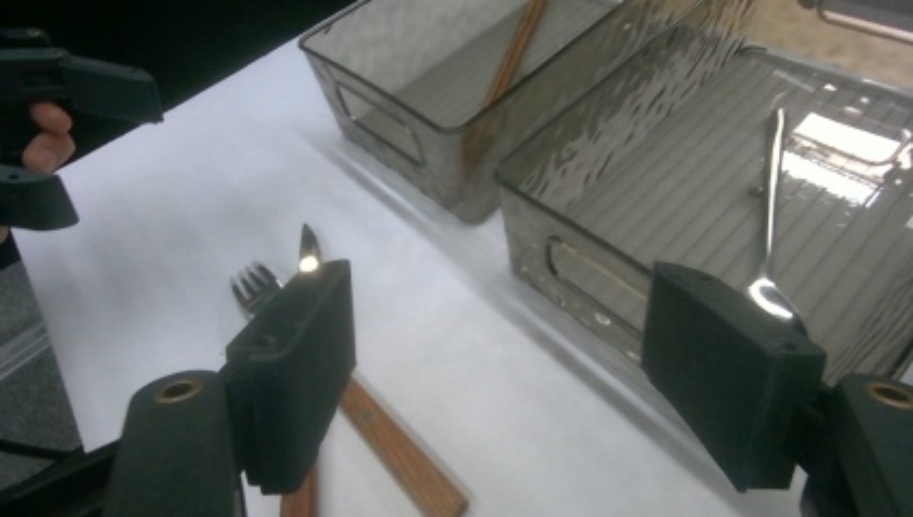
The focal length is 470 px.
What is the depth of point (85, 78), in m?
0.22
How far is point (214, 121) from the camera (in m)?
0.40
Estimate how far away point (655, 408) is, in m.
0.21
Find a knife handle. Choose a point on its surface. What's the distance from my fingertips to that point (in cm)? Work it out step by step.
Where the fingertips would meet: pixel (492, 286), depth ≈ 11.2 cm
Knife handle: pixel (436, 494), depth ≈ 20.0 cm
Forward = object depth - fingertip depth = 20.0 - 11.2 = 8.8 cm
Right of the fingertips ≈ -1.7 cm
Down from the fingertips ≈ 9.4 cm
Distance = √(forward² + right² + down²) = √(8.8² + (-1.7)² + 9.4²) = 13.0 cm
